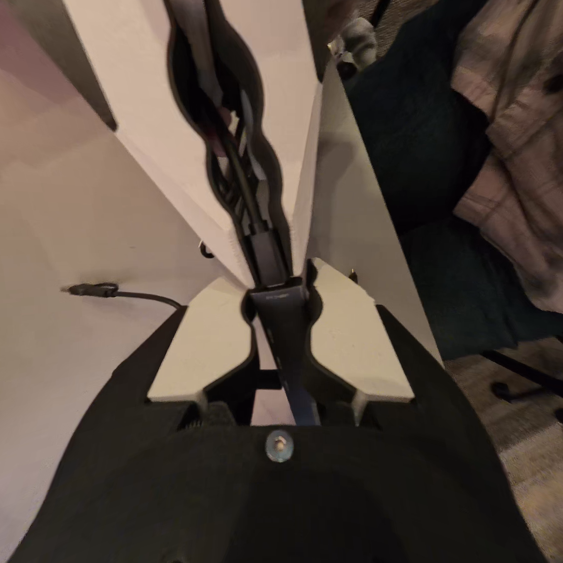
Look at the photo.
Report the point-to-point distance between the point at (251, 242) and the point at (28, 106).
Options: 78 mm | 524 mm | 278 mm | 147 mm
278 mm
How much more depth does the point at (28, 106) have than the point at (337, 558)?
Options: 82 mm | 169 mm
169 mm
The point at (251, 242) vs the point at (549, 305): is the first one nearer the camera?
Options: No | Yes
Yes
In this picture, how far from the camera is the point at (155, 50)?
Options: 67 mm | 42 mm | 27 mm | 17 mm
67 mm
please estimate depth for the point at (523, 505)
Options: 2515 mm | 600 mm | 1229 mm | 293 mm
1229 mm
